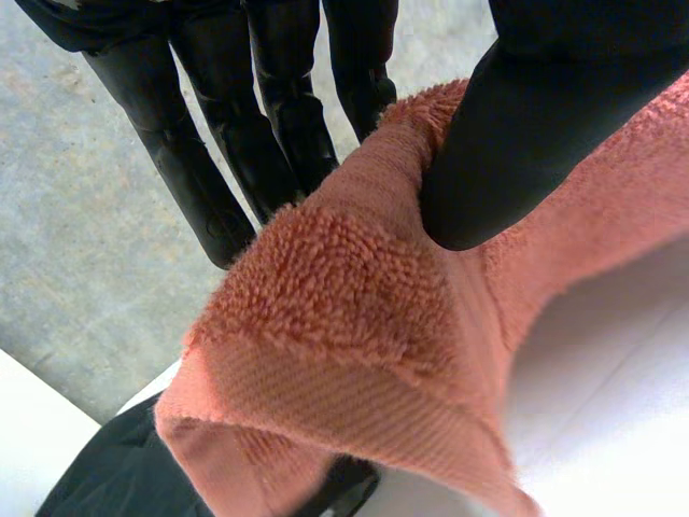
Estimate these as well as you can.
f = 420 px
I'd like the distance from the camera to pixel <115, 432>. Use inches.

about 17.5 in

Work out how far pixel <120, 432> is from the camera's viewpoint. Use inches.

about 17.5 in

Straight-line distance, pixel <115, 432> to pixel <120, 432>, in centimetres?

about 0.5 cm

